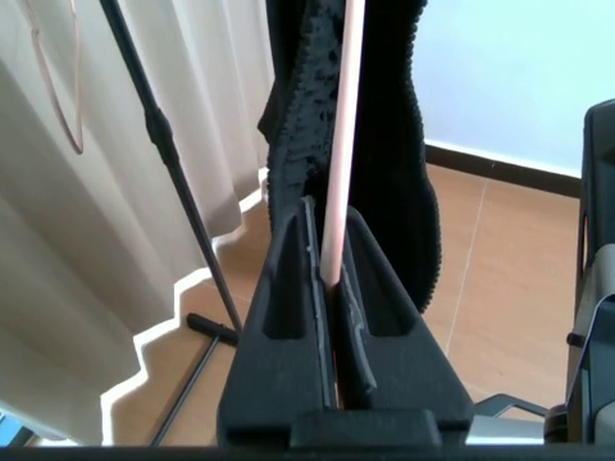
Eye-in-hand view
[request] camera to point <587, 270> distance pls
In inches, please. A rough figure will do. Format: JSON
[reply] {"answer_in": 14}
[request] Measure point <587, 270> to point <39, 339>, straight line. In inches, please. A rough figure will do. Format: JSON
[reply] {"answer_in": 37}
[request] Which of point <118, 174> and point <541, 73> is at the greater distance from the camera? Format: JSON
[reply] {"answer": "point <541, 73>"}
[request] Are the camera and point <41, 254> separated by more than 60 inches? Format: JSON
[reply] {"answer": false}
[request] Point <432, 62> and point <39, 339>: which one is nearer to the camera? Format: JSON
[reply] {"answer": "point <39, 339>"}
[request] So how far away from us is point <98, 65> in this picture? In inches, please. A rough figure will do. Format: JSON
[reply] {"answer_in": 28}
